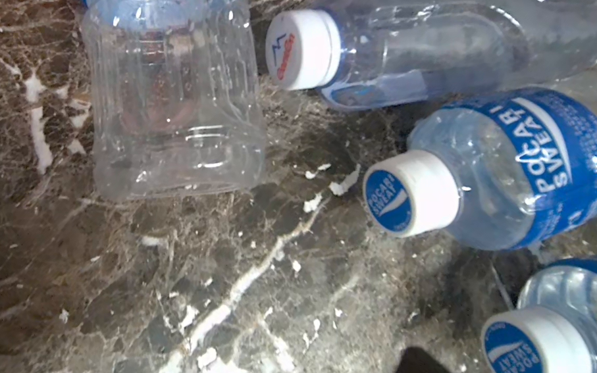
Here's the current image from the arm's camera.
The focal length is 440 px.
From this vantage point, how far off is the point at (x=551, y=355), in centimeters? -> Maybe 21.4 centimeters.
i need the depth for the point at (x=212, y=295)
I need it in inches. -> Approximately 7.6 inches.
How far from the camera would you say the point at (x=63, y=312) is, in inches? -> Looks like 6.4 inches.
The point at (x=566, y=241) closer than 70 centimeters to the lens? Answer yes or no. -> Yes
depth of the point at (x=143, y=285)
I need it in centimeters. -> About 17.8 centimeters.
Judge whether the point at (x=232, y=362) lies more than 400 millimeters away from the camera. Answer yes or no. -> No
